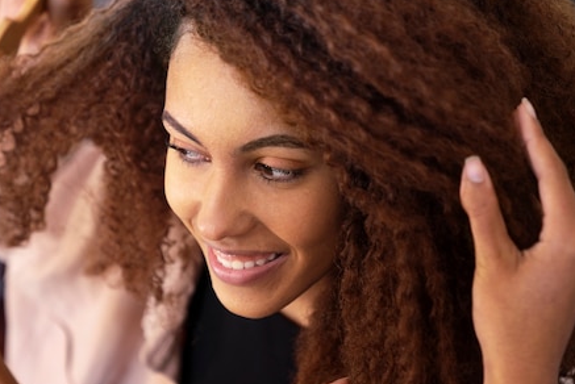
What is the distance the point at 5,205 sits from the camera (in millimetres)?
744

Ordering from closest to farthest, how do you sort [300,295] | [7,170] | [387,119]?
[387,119] < [300,295] < [7,170]

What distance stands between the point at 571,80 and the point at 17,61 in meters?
0.34

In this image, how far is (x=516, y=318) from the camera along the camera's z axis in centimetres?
46

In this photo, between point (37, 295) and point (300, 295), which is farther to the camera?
point (37, 295)

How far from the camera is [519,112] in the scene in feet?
1.59

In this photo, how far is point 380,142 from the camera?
1.56 feet

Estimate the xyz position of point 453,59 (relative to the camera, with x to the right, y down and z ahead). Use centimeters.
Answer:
(7, -6, 48)

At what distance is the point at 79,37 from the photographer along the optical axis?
2.13ft

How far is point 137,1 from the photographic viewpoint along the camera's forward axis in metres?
0.61

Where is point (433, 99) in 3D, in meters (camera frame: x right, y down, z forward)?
(0.06, -0.04, 0.47)

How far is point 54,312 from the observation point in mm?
841

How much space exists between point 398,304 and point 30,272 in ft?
1.33

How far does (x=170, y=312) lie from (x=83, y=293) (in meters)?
0.10

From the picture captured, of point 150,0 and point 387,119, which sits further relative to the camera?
point 150,0

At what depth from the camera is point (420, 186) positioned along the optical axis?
0.49 metres

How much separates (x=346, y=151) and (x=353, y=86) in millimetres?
31

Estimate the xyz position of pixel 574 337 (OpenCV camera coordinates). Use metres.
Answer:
(0.15, 0.08, 0.57)

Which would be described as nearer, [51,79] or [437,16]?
[437,16]

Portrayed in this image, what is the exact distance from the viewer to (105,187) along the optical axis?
0.73 meters

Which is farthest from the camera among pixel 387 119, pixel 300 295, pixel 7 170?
pixel 7 170

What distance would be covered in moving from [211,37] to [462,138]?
0.13 meters

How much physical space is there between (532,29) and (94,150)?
1.36 feet
